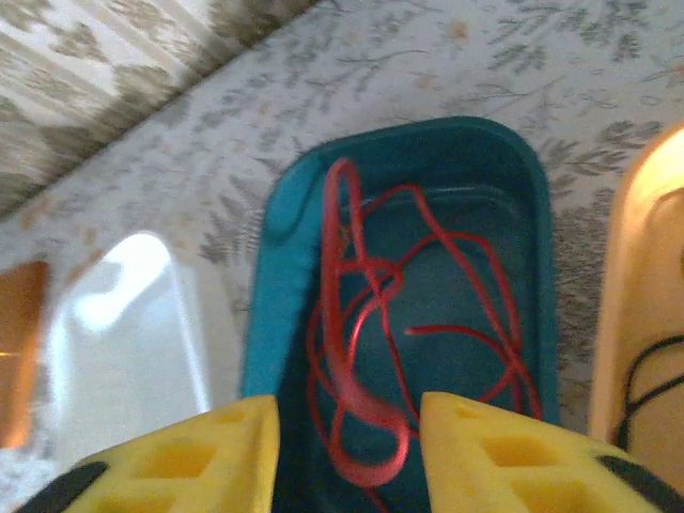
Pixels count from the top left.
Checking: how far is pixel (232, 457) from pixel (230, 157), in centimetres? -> Somewhere around 35.7 cm.
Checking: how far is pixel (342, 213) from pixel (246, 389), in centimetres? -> Somewhere around 13.0 cm.
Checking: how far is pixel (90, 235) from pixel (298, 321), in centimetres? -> Somewhere around 34.2 cm.
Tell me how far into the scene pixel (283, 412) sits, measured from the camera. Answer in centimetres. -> 26.1 cm from the camera.
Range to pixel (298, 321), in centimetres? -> The depth is 27.7 cm.
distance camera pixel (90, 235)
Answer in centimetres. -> It's 48.2 cm away.
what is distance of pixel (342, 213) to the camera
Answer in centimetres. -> Its depth is about 28.9 cm.
